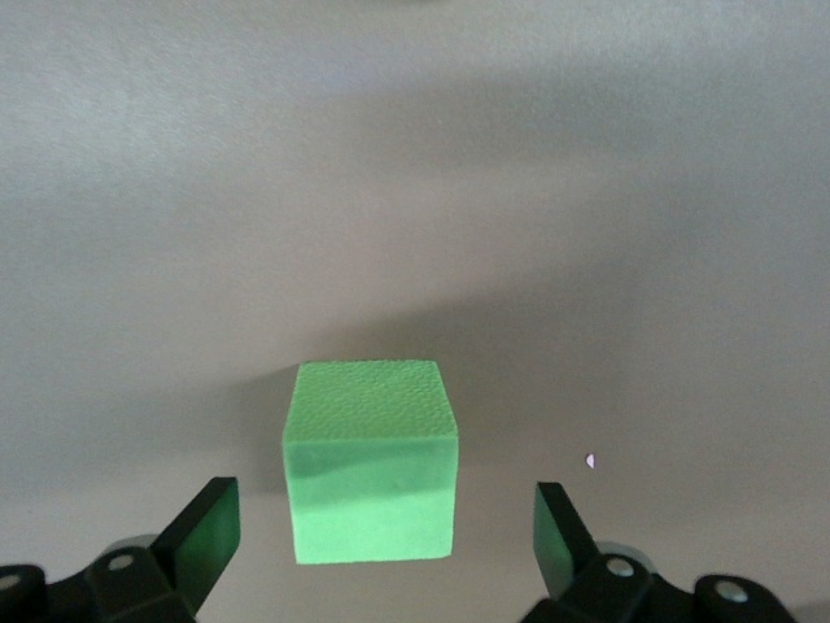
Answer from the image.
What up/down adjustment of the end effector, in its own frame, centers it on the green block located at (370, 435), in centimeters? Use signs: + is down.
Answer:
-2.0
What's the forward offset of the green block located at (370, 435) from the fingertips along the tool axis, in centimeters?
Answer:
1.2
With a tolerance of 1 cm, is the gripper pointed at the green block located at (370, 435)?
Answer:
nope
